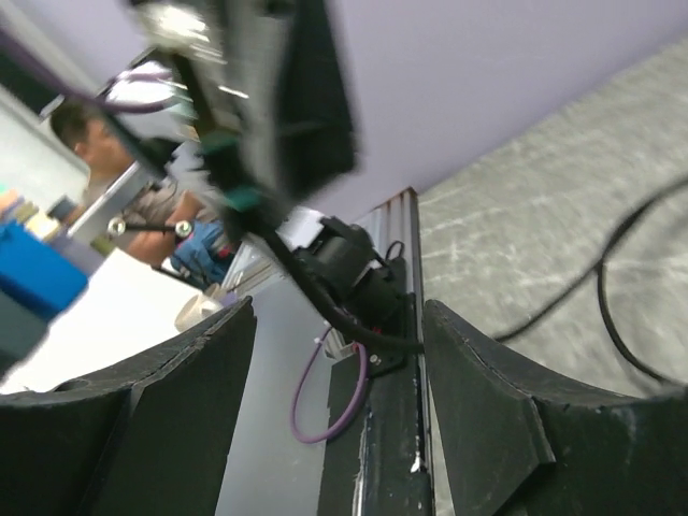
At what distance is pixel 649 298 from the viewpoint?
13.65 inches

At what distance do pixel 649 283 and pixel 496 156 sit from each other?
0.360 m

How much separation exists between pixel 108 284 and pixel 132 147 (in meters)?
2.016

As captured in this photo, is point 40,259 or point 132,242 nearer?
point 132,242

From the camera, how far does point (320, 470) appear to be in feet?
1.477

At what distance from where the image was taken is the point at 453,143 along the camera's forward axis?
71.8cm

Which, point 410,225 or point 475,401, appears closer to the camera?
point 475,401

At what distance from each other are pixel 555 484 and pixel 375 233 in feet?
2.280

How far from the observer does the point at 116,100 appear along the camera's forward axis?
430mm

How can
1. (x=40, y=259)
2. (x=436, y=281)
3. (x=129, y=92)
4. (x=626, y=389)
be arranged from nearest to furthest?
(x=626, y=389) < (x=129, y=92) < (x=436, y=281) < (x=40, y=259)

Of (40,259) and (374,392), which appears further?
(40,259)

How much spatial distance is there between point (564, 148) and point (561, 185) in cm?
7.7

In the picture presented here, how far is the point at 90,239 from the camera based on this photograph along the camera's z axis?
0.917 meters

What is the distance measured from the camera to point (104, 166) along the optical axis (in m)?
1.499

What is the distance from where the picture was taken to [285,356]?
667 millimetres

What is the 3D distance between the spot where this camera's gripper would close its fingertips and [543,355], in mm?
296

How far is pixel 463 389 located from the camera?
91mm

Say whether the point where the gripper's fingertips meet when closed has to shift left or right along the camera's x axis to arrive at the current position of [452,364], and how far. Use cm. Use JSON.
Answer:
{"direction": "right", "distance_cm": 2.9}

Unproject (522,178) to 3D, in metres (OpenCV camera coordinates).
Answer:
(0.234, -0.105, 0.577)

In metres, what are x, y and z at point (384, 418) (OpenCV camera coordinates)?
(0.034, 0.171, 0.442)

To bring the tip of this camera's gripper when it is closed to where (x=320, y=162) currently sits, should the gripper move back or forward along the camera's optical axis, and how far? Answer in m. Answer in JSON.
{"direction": "forward", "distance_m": 0.019}

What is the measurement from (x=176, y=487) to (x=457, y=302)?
44.3 cm

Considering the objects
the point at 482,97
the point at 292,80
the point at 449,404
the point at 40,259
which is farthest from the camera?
the point at 40,259

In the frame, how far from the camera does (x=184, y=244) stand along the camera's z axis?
55.04 inches

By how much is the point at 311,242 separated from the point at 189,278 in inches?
42.77

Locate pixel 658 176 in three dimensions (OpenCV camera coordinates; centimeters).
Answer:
(31.2, -8.0, 42.5)

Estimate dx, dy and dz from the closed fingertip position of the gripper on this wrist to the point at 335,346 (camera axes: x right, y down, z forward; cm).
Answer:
(-1.7, 10.6, 43.3)
